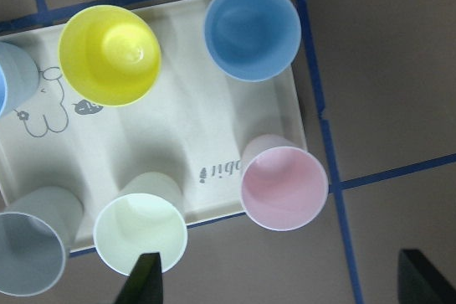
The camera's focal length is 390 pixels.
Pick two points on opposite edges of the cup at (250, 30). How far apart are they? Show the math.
Physical size ≈ 7.5 cm
Edge pixels: (204, 30), (300, 30)
Size in the image = 300 - 204 = 96 px
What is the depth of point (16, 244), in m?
0.357
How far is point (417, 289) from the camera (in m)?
0.129
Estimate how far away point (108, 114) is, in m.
0.385
